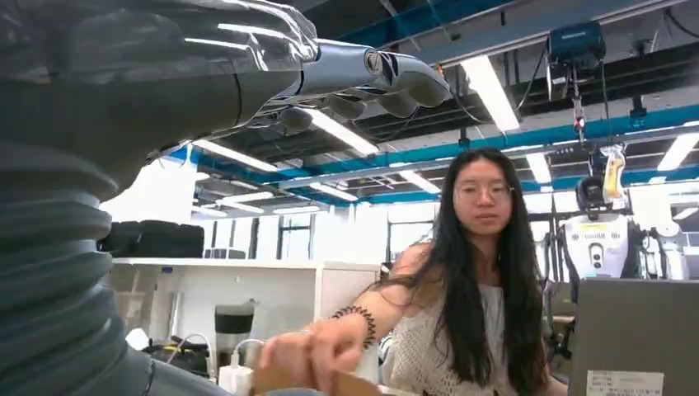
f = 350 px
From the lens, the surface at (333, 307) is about 26.0 in away.
